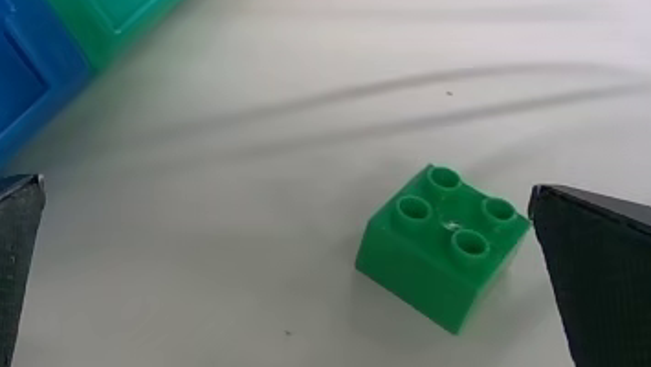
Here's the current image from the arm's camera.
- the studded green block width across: 32 millimeters
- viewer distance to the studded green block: 181 millimeters
